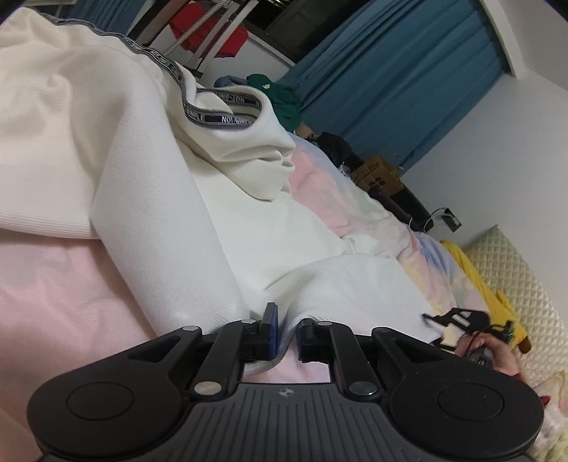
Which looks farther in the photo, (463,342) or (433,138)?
(433,138)

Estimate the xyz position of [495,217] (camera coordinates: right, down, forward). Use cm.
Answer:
(153.2, -22.2, 153.0)

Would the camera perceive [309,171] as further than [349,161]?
No

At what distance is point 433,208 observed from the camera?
200.5 cm

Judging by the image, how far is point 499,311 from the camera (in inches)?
42.76

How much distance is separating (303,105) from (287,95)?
35.3 cm

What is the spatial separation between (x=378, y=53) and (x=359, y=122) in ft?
1.985

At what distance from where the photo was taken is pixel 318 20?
144.0cm

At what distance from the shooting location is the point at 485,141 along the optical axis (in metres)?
1.703

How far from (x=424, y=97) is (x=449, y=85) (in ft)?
1.026

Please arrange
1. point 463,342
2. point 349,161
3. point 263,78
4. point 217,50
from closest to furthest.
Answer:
1. point 463,342
2. point 217,50
3. point 263,78
4. point 349,161

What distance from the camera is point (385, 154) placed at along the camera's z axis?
2.198 m

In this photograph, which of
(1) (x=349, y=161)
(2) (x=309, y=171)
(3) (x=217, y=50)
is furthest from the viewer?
(1) (x=349, y=161)

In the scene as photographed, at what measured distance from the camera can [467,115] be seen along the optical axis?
6.209ft

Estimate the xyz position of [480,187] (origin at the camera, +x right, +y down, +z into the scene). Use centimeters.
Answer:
(153.0, -48.3, 169.0)

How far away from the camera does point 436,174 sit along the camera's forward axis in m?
2.064

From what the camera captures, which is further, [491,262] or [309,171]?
[491,262]

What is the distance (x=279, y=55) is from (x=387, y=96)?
885 mm

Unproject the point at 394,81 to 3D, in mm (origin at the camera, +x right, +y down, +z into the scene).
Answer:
(832, -1300, 1671)

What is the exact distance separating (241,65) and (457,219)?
192.7cm

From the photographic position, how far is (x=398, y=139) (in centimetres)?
209.0

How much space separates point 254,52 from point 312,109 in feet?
1.987

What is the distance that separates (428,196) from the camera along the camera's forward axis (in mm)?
2084
